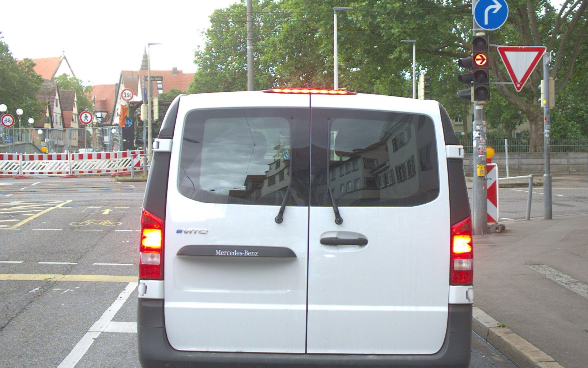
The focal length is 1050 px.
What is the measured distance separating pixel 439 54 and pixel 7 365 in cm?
4266

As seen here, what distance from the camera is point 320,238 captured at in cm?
542

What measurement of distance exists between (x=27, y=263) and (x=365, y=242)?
876 centimetres

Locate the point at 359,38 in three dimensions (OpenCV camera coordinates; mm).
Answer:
(2891, -5990, 44546)

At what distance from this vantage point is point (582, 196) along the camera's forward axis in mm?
27763

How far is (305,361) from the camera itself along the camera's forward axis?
5.47 m

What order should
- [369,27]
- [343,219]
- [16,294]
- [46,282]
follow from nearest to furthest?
[343,219]
[16,294]
[46,282]
[369,27]

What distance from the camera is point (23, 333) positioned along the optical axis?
874 centimetres

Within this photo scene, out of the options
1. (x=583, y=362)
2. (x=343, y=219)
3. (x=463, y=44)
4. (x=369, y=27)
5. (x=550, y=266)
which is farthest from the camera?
(x=463, y=44)

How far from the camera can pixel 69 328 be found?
29.6ft

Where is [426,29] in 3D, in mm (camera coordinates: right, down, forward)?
(5412, -5997, 42209)

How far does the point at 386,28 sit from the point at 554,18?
861cm

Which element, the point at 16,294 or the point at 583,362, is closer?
the point at 583,362

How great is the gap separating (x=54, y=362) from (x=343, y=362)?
3.00m

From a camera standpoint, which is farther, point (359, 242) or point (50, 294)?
point (50, 294)

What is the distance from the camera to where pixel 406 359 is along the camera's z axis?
549 cm

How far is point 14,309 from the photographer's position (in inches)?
394

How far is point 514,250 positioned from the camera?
50.3ft

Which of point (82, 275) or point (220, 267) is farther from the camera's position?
point (82, 275)

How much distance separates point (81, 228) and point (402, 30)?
25.5m

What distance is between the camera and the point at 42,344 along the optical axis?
829 centimetres

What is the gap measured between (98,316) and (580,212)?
16246 mm

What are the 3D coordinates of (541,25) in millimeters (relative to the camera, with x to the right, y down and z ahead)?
(11658, -7155, 48962)
